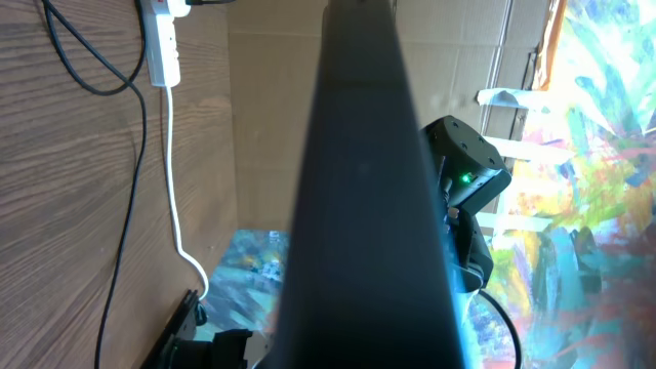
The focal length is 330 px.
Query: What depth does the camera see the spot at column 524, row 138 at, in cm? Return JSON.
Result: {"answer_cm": 101.8}
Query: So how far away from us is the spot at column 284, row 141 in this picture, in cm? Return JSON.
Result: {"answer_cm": 100.9}
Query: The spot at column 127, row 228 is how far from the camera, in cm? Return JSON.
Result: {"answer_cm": 46.7}
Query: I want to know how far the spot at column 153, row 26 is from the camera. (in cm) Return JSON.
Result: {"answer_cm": 47.6}
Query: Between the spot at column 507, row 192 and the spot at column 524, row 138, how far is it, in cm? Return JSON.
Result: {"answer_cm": 17.7}
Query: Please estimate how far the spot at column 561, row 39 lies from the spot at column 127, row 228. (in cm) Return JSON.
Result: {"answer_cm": 114.2}
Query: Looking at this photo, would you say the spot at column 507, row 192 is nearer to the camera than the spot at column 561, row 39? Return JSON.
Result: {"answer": false}
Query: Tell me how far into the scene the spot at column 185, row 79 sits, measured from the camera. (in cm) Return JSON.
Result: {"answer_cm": 63.4}
